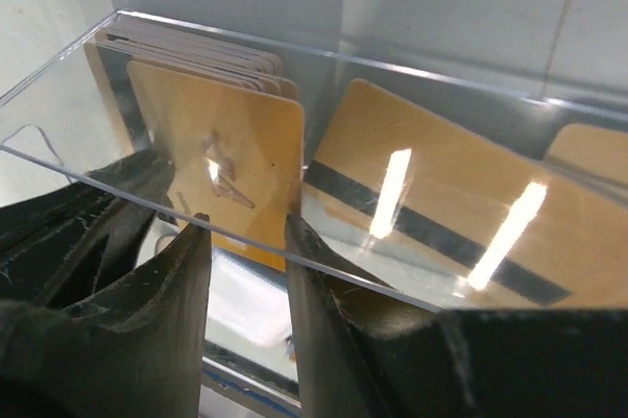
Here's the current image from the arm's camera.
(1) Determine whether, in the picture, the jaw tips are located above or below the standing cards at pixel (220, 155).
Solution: below
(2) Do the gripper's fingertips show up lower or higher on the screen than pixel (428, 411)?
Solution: higher
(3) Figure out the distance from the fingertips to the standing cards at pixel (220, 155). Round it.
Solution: 3 cm
